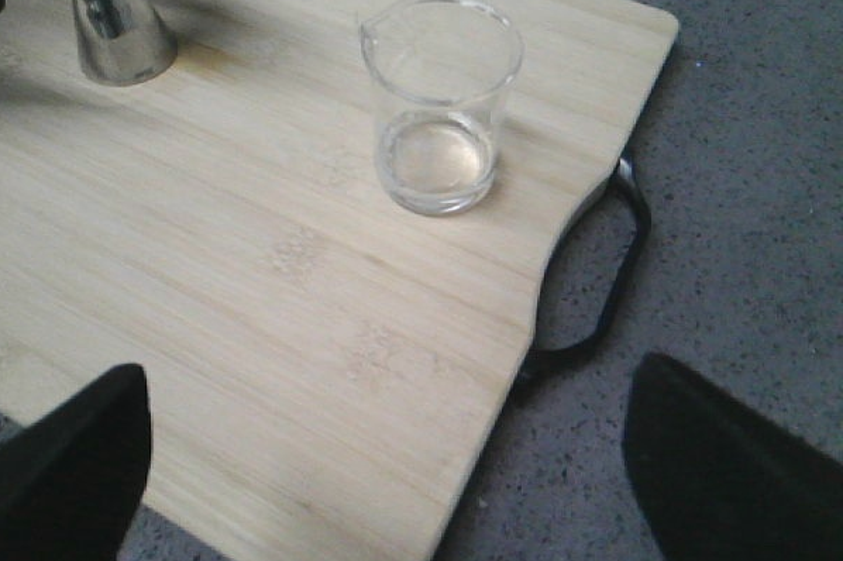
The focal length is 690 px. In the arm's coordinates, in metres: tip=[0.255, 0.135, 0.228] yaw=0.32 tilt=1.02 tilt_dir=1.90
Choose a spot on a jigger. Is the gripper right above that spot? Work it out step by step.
Jigger: pixel (127, 45)
Going straight down, the gripper lands at: (407, 537)
Gap right in the image ≈ -0.104 m
Gap up in the image ≈ 0.178 m
Image right, in the arm's axes = (cos(yaw), sin(yaw)) = (cos(0.32), sin(0.32)) = (0.949, 0.315)
Image up, in the arm's axes = (-sin(yaw), cos(yaw)) = (-0.315, 0.949)
Move = gap right · image right + gap up · image up = -0.104 · (0.949, 0.315) + 0.178 · (-0.315, 0.949) = (-0.155, 0.136) m
New position = tip + move = (0.255, 0.135) + (-0.155, 0.136) = (0.100, 0.271) m
Length of the move = √((-0.155)² + 0.136²) = 0.206 m
Lined up (within 0.02 m)? 0.206 ≥ 0.02, so no
